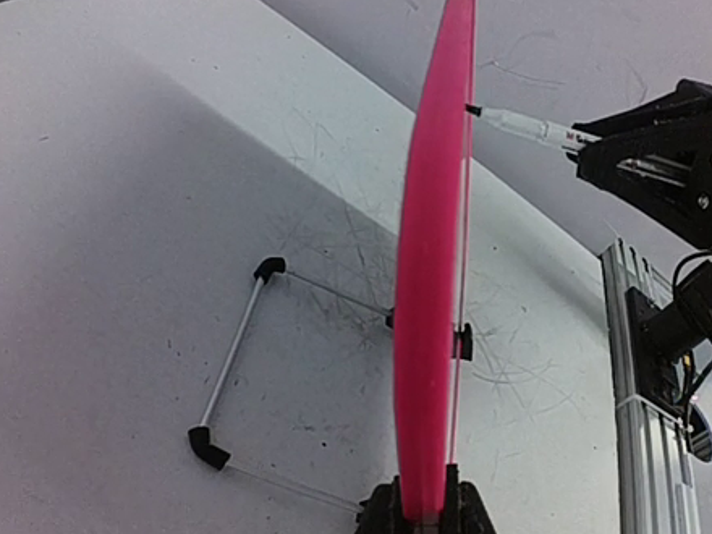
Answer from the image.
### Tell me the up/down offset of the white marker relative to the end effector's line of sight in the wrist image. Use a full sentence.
On the wrist cam picture, the white marker is away from where the fingers aim, vertically, by 23mm up.

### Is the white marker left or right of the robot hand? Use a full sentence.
To center on the white marker, the arm must translate right.

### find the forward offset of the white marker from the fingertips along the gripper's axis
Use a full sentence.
Depth-wise, along the approach, the white marker lies in front of the fingers by 158mm.

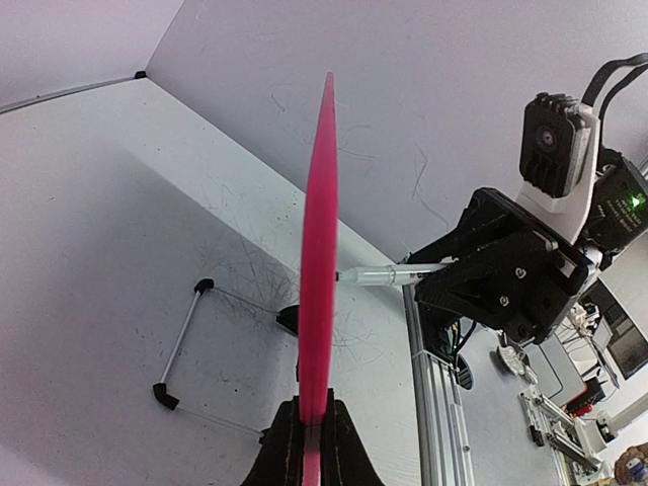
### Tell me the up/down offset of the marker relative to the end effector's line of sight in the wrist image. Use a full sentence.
On the wrist cam picture, the marker is away from where the fingers aim, vertically, by 2mm up.

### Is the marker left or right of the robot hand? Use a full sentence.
To center on the marker, the arm must translate right.

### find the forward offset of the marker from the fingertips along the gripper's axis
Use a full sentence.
Depth-wise, along the approach, the marker lies in front of the fingers by 73mm.

